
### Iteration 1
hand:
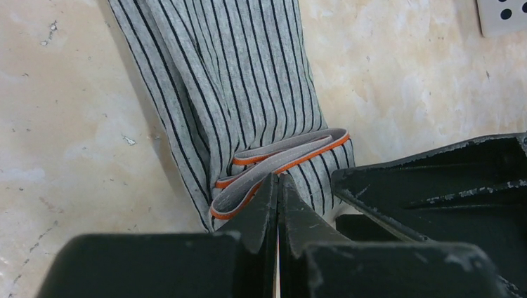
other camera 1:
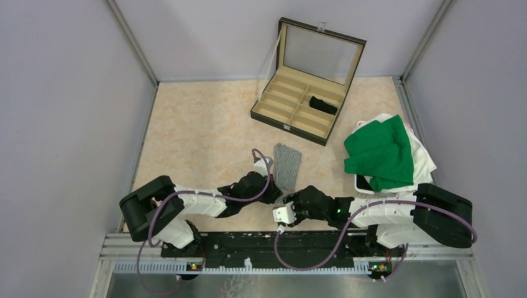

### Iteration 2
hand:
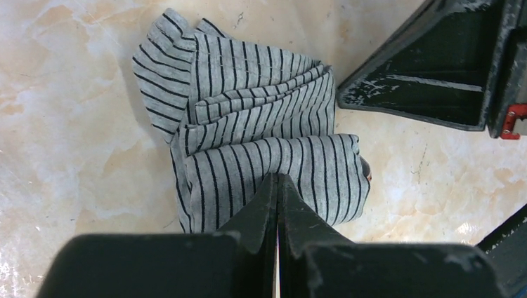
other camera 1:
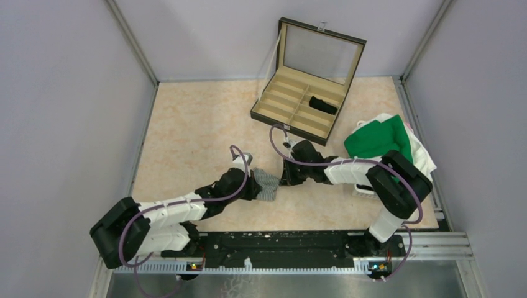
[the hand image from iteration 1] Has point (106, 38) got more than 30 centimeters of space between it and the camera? No
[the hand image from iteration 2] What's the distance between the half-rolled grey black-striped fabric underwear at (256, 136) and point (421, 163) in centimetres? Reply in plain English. Between the half-rolled grey black-striped fabric underwear at (256, 136) and point (421, 163), the distance is 14.6 centimeters.
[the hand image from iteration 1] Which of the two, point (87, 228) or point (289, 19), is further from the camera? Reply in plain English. As for point (87, 228) and point (289, 19), the farther away is point (289, 19).
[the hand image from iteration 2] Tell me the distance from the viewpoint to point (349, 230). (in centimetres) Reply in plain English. Point (349, 230) is at a depth of 20.6 centimeters.
